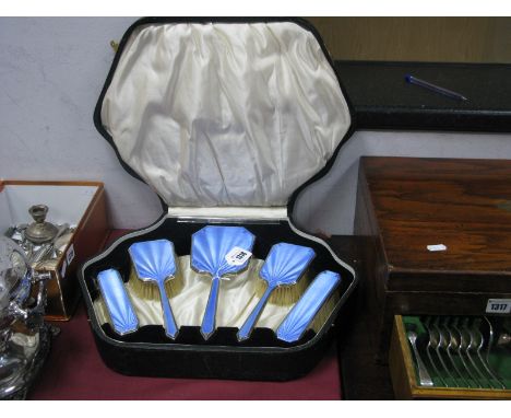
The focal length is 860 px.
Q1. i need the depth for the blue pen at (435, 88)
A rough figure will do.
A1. Around 1.8 meters

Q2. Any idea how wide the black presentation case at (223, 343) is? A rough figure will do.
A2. Around 0.5 meters

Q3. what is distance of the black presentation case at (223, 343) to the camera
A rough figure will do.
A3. Around 1.4 meters

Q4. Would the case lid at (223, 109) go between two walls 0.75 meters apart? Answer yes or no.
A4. Yes

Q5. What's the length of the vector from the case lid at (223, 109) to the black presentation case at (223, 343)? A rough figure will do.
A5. Around 0.4 meters

